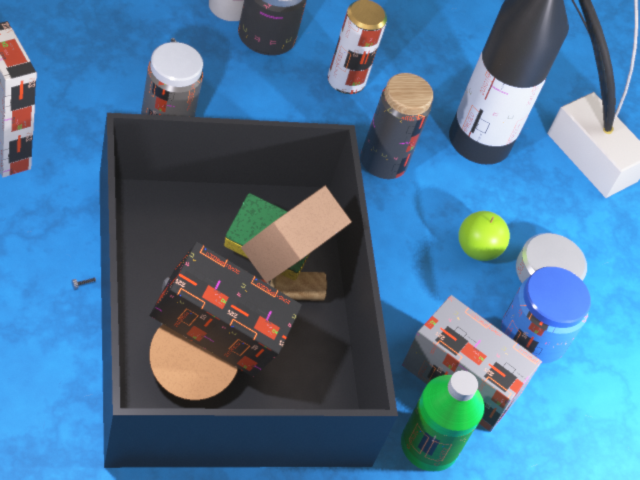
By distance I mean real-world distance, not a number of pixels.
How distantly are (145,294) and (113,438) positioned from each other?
237 millimetres

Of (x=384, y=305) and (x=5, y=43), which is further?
(x=384, y=305)

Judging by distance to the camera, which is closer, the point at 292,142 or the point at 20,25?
the point at 292,142

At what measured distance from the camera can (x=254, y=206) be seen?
1.666 m

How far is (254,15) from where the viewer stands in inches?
73.98

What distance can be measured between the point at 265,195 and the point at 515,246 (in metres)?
0.329

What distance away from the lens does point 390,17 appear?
79.71 inches

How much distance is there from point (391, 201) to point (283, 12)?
0.288m

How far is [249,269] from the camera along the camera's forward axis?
67.66 inches

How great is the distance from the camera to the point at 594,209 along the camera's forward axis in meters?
1.890

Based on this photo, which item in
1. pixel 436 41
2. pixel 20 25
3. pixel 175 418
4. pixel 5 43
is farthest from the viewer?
pixel 436 41

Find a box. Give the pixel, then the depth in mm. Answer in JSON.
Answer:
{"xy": [15, 104], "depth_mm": 1629}

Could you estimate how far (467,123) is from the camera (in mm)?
1857

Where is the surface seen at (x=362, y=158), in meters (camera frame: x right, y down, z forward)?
(0.055, -0.106, 1.843)

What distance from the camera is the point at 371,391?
1583mm

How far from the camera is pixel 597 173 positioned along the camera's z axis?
189.7cm

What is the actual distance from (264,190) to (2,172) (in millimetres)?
324

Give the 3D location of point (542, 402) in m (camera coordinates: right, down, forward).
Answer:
(0.266, 0.194, 1.695)
